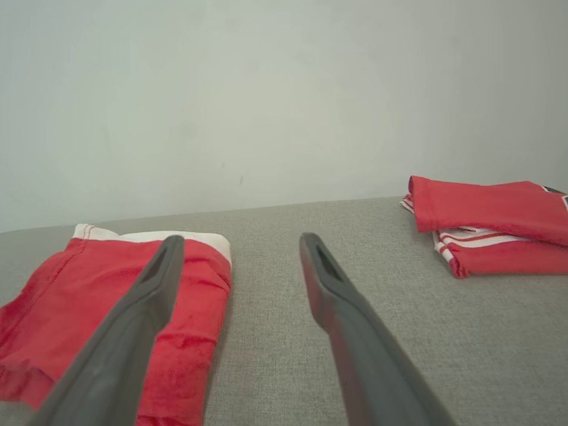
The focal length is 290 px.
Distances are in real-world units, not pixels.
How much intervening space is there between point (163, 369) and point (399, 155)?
0.56 metres

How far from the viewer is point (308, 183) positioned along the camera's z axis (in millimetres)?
627

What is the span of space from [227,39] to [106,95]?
265 millimetres

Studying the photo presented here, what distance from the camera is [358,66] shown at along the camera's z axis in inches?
21.31

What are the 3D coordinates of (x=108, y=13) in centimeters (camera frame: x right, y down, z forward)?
(-31.5, -36.0, 50.9)

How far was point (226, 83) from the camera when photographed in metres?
0.55

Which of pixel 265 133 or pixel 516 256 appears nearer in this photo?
pixel 516 256

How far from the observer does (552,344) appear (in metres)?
0.20

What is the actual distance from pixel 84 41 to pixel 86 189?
0.30 metres

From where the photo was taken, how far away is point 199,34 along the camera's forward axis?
0.52m

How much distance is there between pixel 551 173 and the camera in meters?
0.60

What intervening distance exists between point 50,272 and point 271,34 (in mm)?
498

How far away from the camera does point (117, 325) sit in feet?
0.21

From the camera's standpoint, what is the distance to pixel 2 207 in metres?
0.66

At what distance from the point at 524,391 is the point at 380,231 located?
201mm

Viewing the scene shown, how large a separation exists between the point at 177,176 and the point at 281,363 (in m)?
0.52

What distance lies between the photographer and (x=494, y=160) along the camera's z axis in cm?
59.6

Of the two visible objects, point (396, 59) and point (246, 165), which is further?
point (246, 165)

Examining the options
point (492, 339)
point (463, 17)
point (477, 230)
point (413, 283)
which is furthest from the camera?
point (463, 17)

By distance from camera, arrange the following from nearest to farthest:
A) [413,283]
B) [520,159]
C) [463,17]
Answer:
[413,283]
[463,17]
[520,159]

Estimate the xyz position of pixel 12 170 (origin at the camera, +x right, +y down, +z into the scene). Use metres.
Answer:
(-0.636, -0.104, 0.618)

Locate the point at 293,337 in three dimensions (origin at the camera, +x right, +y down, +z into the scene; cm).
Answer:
(0.7, 9.5, 22.0)
